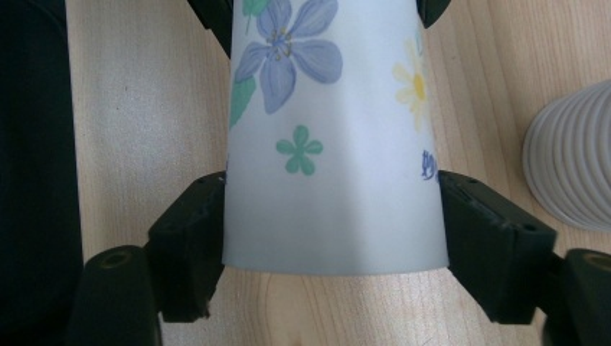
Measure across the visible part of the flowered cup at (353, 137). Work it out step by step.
True size ≈ 5.0 cm
Edge pixels: (229, 137), (431, 137)
Apparent size = 431 − 229 = 202 px
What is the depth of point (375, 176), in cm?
6.8
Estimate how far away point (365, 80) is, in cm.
6.8
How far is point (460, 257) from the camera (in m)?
0.08
